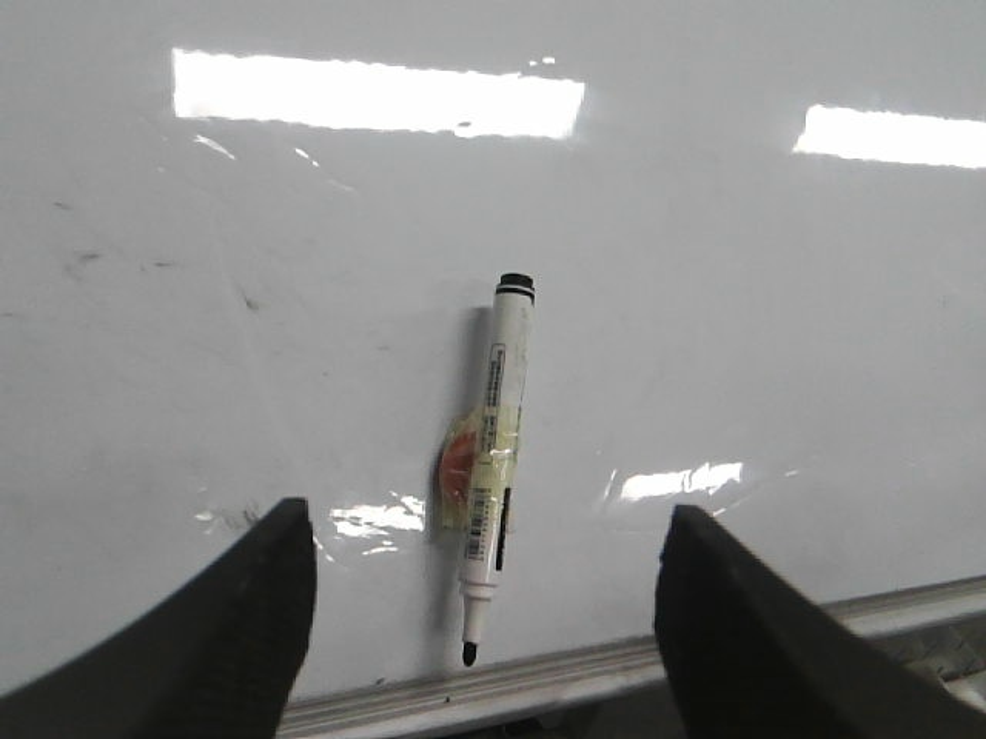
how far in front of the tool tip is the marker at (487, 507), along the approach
The marker at (487, 507) is 132 mm ahead.

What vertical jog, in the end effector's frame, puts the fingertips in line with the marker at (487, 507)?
Go 77 mm down.

